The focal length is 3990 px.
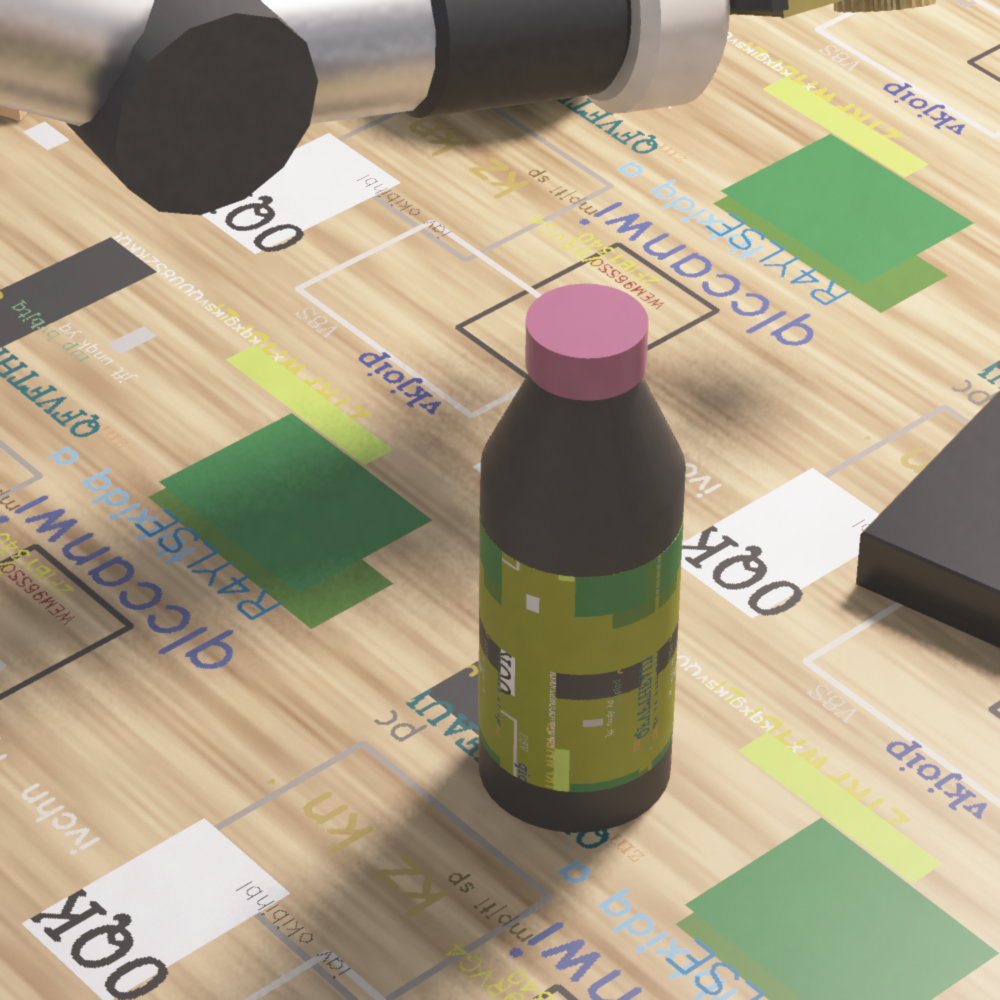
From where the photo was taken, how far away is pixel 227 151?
1.03 m

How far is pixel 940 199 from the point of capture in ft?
4.16

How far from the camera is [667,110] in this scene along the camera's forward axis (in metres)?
1.30

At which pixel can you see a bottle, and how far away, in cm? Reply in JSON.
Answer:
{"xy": [580, 573], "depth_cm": 99.0}

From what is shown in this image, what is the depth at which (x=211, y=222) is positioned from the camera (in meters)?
1.25

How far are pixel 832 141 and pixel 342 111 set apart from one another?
27.7 centimetres

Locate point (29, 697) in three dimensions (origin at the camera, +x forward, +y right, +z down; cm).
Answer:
(108.6, -12.8, 5.4)

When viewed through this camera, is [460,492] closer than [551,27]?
No

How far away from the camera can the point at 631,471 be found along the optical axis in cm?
98.0

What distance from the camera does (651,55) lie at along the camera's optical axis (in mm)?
1082

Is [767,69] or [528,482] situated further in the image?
[767,69]

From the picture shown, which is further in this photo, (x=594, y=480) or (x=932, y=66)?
(x=932, y=66)

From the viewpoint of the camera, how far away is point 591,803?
41.01 inches

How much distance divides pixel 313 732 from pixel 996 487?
208 mm

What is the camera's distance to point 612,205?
126.4 cm

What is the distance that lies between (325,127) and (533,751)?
329 millimetres

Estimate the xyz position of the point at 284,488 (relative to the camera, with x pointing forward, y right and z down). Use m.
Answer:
(1.155, -0.062, -0.003)

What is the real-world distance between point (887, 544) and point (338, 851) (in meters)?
0.18
